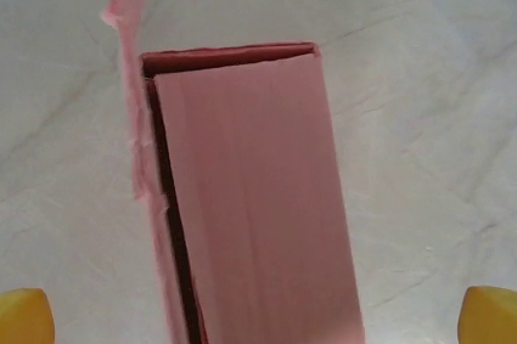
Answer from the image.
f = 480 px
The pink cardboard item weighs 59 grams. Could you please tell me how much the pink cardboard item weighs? 59 grams
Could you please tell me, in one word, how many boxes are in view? One
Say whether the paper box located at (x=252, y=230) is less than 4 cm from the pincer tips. Yep.
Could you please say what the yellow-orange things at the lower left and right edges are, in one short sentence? They appear to be the fingertips of the gripper.
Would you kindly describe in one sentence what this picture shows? A pink cardboard box with a slightly open top and a torn strip along its left side lies on a pale, marble-like surface, with yellow-orange gripper tips at the lower corners.
